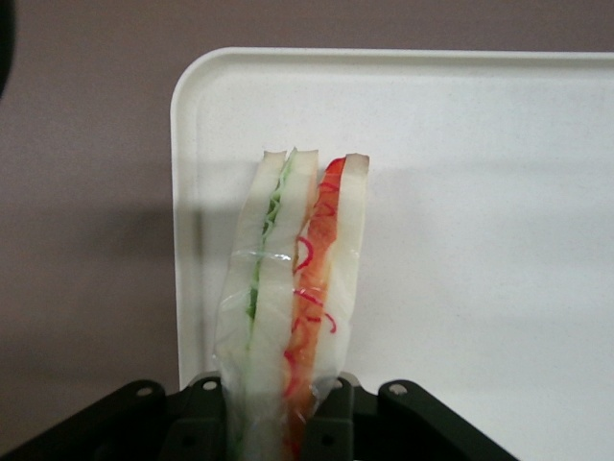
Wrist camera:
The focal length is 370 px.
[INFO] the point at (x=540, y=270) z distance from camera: 0.22 metres
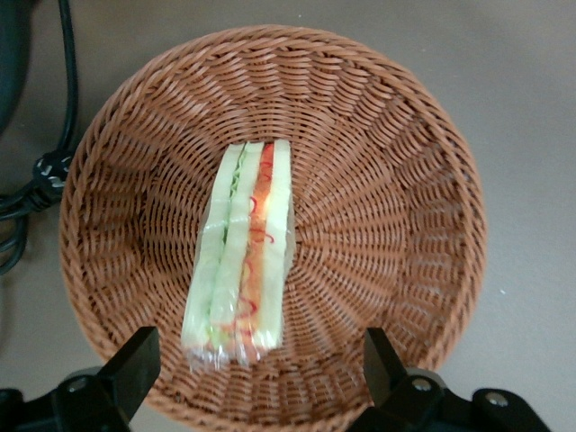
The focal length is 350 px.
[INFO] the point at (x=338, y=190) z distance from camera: 0.27 metres
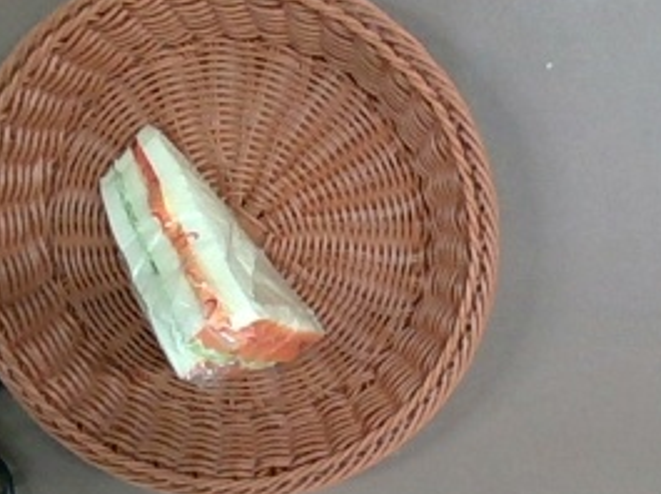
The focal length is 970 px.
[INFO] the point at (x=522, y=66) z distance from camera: 0.55 metres
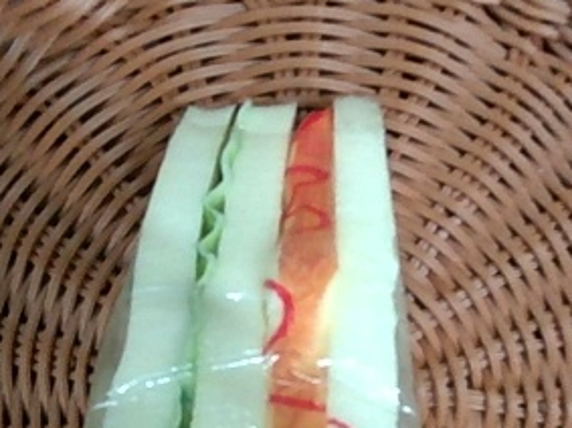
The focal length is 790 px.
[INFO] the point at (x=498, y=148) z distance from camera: 0.20 metres
